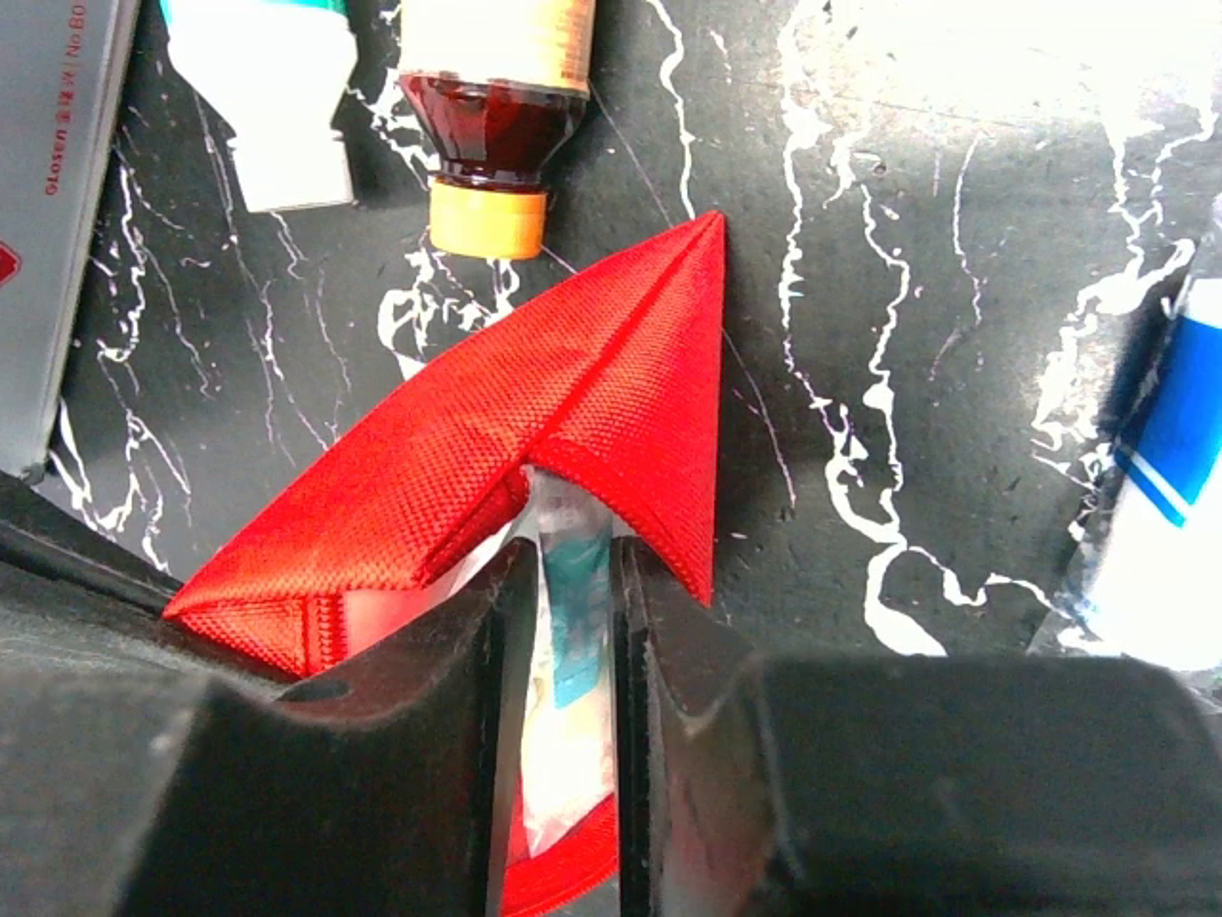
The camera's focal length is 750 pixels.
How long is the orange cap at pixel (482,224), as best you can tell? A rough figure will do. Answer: about 3 cm
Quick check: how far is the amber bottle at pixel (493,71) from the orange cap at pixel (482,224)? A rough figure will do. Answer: about 3 cm
